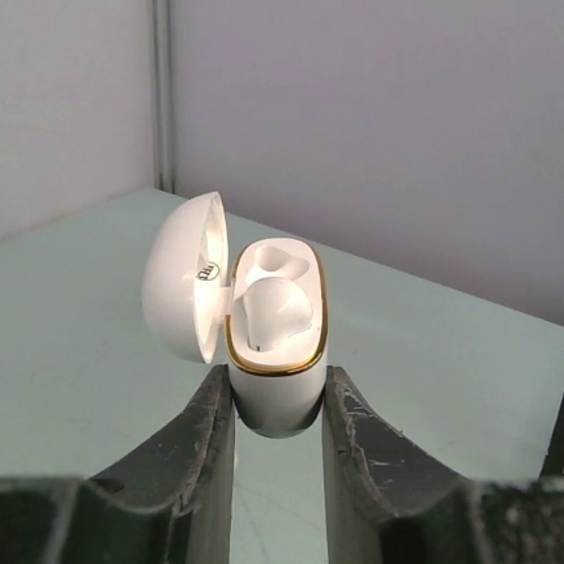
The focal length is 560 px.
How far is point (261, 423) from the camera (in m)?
0.126
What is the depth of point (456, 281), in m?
0.795
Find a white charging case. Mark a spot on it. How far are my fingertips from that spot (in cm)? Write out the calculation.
Where the fingertips would meet: at (284, 377), depth: about 14.9 cm
White charging case: at (264, 302), depth: about 11.9 cm
Forward = object depth - fingertip depth = 11.9 - 14.9 = -3.0 cm
Right of the fingertips: about -0.4 cm
Down from the fingertips: about -1.9 cm
Straight-line distance = sqrt(forward^2 + right^2 + down^2) = sqrt((-3.0)^2 + (-0.4)^2 + (-1.9)^2) = 3.6 cm
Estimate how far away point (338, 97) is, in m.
0.768
